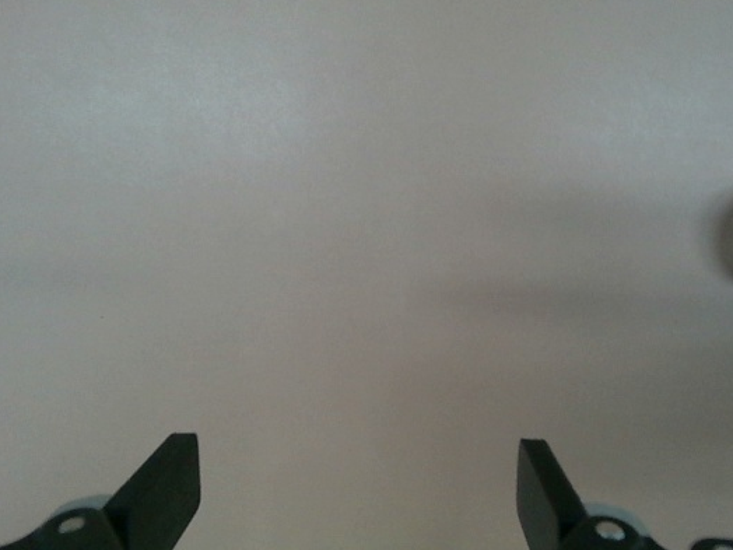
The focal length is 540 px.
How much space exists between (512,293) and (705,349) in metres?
0.226

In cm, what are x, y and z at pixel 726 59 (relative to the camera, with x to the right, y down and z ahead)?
(36.3, -21.7, 52.0)

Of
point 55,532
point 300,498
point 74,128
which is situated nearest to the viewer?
point 55,532

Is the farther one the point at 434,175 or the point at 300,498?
the point at 300,498

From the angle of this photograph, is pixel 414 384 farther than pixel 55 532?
Yes

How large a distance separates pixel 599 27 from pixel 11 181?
62.2 cm

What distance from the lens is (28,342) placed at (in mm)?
613

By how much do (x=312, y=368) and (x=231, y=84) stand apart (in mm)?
310

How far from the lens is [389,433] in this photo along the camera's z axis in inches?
24.20

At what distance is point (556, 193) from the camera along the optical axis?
21.85 inches

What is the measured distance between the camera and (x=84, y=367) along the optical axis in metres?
0.616

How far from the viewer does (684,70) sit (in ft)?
1.721

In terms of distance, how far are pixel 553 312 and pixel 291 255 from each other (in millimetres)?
288

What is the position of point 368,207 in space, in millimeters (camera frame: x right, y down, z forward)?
(3, -70, 567)

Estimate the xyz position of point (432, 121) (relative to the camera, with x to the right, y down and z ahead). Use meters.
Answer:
(0.068, -0.157, 0.547)

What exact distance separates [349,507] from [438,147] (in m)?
0.420

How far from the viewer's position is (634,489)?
611 millimetres

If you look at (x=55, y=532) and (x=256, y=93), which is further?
(x=256, y=93)

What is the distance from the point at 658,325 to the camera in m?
0.577

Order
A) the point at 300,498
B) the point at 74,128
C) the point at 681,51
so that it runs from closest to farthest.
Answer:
the point at 681,51, the point at 74,128, the point at 300,498

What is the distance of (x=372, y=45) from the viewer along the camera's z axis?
535 millimetres

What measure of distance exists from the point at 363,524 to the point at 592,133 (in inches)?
19.88

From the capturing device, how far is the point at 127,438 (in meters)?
0.631
